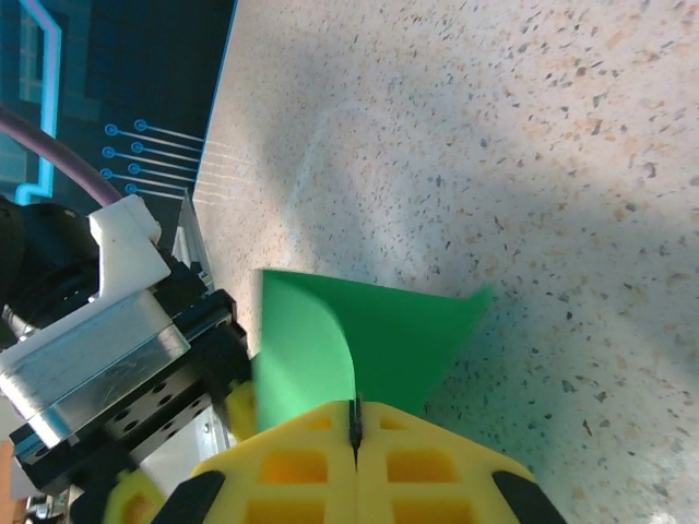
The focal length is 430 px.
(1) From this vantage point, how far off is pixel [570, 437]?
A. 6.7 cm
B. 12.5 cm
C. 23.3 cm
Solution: B
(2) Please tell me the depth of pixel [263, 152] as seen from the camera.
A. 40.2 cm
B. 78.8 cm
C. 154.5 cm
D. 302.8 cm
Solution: A
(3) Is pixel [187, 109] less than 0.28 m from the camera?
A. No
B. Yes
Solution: A
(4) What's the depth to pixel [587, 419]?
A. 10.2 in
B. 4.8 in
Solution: B
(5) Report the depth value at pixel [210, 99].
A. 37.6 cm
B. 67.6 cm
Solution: B
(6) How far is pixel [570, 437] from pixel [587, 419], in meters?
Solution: 0.008 m.
